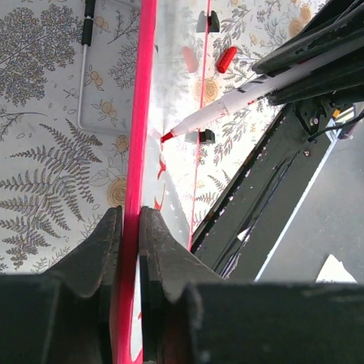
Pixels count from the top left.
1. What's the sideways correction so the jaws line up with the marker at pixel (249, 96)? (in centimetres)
Right 5.3 centimetres.
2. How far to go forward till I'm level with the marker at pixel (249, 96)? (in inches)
2.0 inches.
